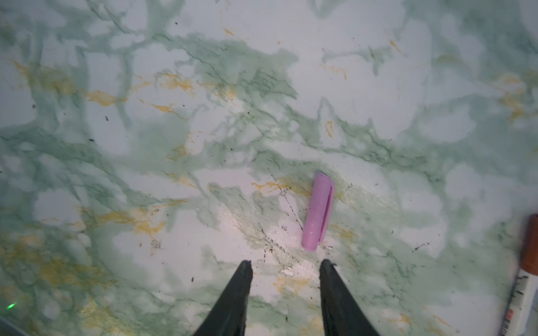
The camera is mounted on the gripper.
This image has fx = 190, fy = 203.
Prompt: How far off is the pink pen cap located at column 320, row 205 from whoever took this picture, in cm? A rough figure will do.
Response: roughly 14 cm

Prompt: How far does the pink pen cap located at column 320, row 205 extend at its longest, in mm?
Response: roughly 59 mm

